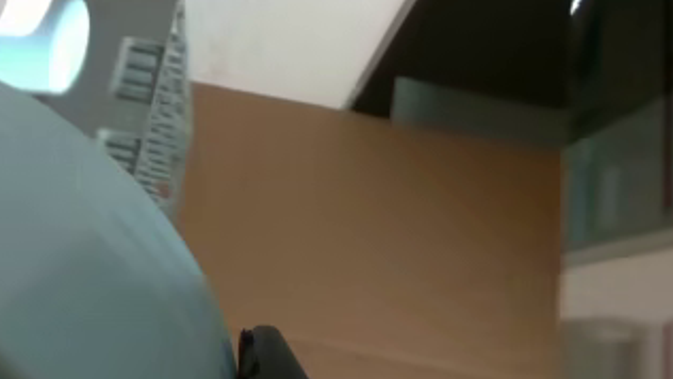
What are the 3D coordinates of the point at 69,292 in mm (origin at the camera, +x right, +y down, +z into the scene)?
(-26, 10, 65)

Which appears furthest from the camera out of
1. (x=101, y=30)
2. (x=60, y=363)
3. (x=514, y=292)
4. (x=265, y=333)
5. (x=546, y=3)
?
(x=514, y=292)

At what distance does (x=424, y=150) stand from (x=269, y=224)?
32.1 centimetres

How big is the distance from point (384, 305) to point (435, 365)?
4.97 inches

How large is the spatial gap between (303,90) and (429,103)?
0.25 metres

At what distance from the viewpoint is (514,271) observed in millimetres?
1293

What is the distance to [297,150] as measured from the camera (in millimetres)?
1266

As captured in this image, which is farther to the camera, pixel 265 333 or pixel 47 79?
pixel 47 79

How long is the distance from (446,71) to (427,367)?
0.53 m

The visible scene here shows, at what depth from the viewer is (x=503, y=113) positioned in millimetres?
1362

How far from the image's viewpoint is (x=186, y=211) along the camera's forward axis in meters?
1.20

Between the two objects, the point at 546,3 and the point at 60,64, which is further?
the point at 546,3

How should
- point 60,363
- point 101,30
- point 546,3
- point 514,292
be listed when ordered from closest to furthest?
point 60,363, point 101,30, point 546,3, point 514,292

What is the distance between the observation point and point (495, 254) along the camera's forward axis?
50.93 inches

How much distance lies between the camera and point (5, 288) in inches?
2.27

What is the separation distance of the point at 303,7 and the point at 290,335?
0.56 metres

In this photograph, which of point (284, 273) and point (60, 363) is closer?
point (60, 363)

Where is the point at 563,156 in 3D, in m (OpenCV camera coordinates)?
(0.415, -0.066, 1.375)

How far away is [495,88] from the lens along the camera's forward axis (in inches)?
53.36

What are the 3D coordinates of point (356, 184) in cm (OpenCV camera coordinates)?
(3.1, -1.1, 127.5)

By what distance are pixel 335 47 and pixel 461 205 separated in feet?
1.38

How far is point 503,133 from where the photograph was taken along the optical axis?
53.31 inches

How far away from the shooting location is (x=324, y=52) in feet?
3.47
